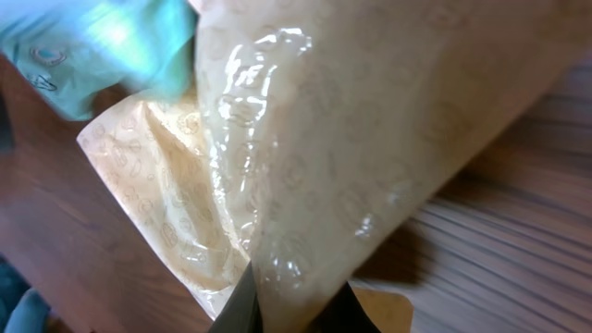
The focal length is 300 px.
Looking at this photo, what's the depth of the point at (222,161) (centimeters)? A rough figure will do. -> The camera is 13 centimeters from the point at (222,161).
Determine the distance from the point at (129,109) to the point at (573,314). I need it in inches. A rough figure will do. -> The distance is about 8 inches.
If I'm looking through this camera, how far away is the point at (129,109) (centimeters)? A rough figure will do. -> Around 17 centimeters.
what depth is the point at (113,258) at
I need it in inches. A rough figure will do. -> Roughly 11 inches from the viewpoint.
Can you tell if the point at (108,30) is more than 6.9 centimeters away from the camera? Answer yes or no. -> Yes.
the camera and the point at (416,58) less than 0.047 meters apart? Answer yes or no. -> No.
